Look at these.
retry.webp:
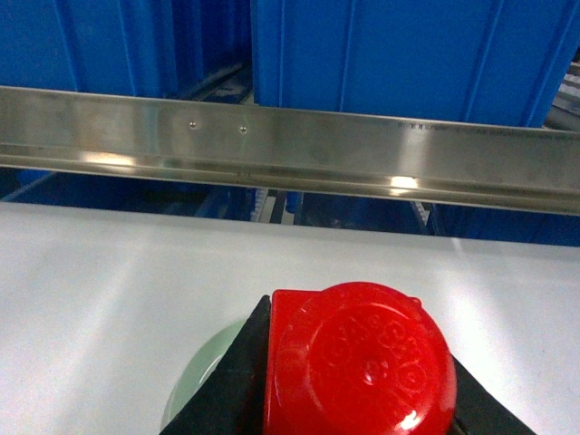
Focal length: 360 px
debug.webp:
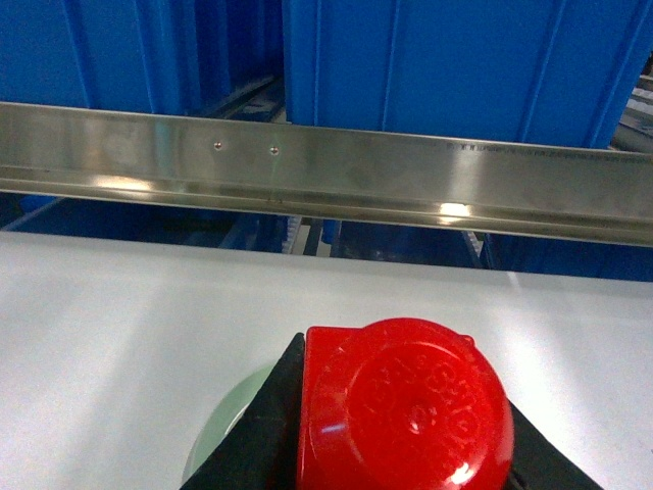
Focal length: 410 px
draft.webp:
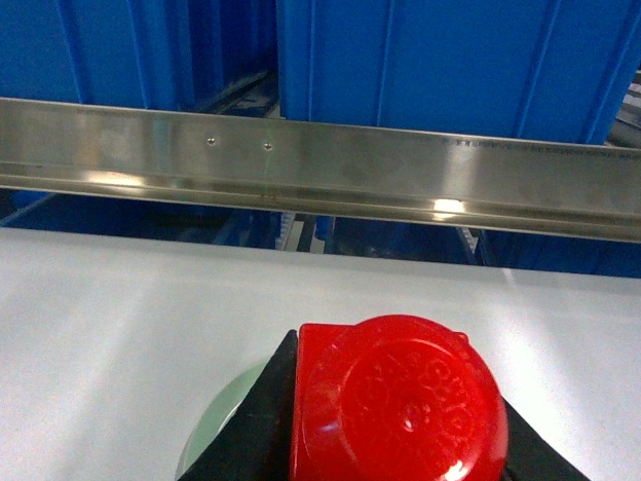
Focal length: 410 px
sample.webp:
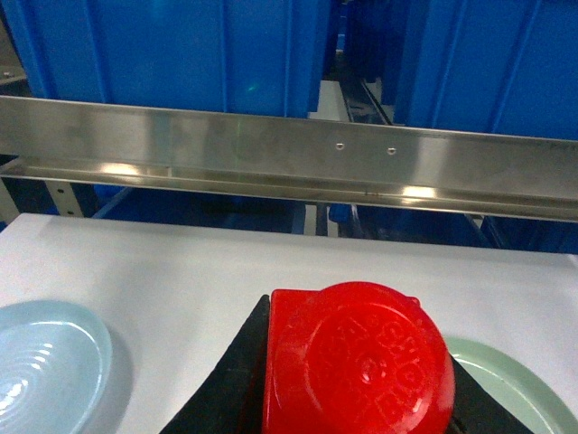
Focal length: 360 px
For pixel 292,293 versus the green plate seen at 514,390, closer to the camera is pixel 292,293.
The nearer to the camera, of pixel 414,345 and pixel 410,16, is pixel 414,345.
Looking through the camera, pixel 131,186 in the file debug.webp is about 449mm away.
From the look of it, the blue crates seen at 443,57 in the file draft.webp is 364mm from the camera.
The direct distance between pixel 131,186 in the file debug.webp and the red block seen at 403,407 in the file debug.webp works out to 463mm.
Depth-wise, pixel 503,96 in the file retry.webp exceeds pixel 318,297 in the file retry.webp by 304mm.
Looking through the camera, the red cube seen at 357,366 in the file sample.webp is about 62mm away.
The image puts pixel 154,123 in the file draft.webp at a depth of 403mm.
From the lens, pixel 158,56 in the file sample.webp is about 368mm away.
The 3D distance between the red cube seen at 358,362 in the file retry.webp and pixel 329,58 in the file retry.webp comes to 361mm.
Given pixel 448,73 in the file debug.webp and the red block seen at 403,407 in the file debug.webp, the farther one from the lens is pixel 448,73 in the file debug.webp.
